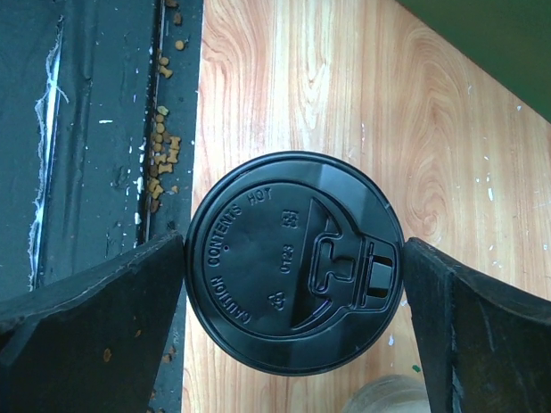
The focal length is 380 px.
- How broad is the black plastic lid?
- ~0.078 m
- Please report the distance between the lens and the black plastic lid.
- ~0.142 m
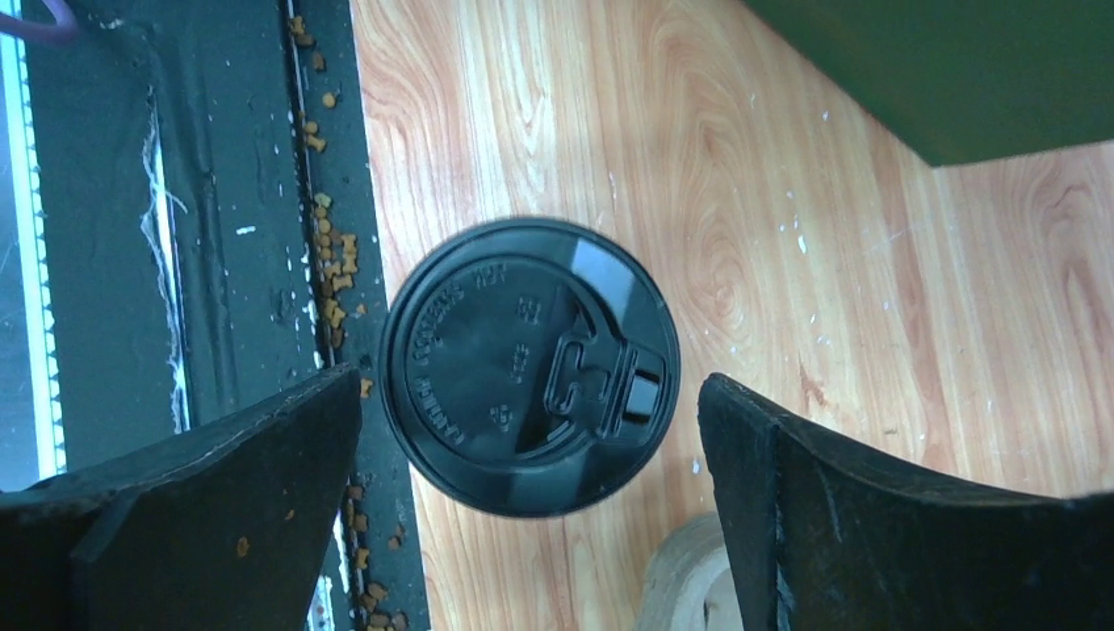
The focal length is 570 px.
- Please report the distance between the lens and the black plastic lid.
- ~0.159 m
